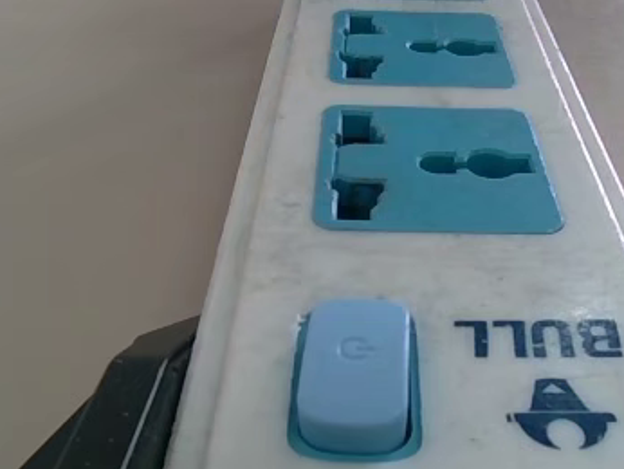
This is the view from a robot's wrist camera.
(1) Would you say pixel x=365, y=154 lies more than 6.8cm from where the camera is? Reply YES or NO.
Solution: YES.
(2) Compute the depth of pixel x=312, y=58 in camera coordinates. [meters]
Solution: ~0.140m.
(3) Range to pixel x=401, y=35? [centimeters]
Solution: ~14.7cm.
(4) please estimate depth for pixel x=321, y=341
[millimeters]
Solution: ~72mm.
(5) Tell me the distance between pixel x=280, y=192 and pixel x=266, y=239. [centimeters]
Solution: ~1.2cm.
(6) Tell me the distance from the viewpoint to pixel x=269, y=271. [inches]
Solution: ~3.4in.
